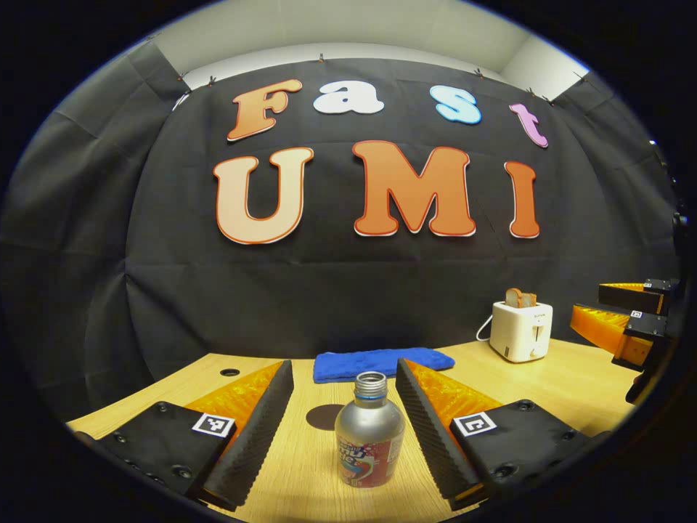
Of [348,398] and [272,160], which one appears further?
[272,160]

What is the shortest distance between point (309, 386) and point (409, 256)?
44.8 centimetres

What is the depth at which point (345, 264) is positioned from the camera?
0.597 metres

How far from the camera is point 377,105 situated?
60.0 cm

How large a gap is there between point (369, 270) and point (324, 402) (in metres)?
0.377

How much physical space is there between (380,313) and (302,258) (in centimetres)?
26.5

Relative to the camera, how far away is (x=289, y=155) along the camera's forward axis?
22.73 inches

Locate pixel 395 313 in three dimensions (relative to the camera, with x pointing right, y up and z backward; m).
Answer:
(0.129, -0.161, -0.612)

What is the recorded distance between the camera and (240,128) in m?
0.564

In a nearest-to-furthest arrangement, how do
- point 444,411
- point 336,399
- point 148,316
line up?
1. point 444,411
2. point 336,399
3. point 148,316

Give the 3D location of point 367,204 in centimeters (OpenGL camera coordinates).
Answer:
(4.9, 17.1, -59.7)

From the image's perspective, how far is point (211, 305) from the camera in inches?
22.22

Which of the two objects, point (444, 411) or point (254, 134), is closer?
point (444, 411)

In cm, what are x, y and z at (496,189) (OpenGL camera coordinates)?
(50.4, 27.6, -63.8)

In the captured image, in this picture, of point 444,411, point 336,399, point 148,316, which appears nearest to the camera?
point 444,411

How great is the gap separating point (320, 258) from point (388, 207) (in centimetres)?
23.8

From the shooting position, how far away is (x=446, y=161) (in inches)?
24.32

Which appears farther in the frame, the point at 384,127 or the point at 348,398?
the point at 384,127

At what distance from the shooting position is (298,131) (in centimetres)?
58.0

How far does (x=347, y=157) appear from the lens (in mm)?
593

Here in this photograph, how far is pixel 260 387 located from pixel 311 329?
49.9cm

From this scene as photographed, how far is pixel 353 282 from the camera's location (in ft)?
1.969

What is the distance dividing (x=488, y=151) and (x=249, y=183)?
81.0 centimetres
